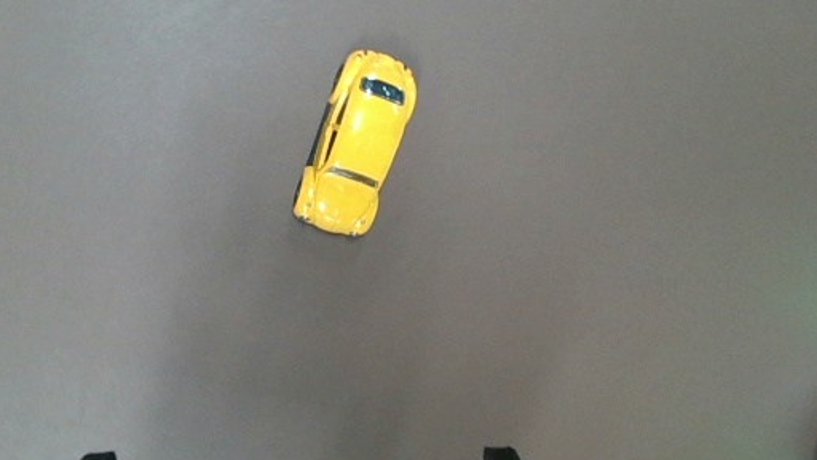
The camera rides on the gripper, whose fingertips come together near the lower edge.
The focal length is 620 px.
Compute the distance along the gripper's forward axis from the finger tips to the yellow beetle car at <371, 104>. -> 0.184 meters
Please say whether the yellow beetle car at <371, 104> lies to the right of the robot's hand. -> yes
